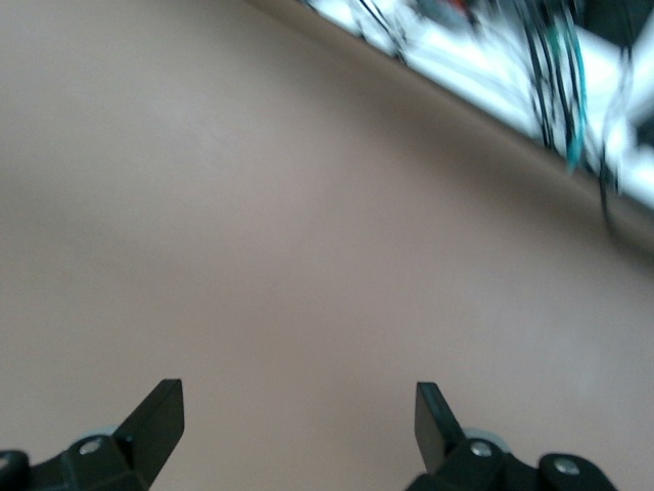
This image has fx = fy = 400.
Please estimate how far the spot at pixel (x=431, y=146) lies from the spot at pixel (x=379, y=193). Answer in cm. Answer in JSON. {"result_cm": 10.5}
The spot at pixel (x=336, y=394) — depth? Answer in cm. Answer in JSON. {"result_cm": 58.1}
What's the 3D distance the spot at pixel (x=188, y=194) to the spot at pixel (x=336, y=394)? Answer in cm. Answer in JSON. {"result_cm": 36.8}
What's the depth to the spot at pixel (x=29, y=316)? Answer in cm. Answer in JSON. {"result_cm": 58.2}
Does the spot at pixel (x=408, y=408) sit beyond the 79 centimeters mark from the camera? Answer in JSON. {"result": false}
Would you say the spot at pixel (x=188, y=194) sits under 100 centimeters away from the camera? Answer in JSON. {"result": true}
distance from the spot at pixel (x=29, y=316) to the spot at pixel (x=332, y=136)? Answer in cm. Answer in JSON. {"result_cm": 52.5}
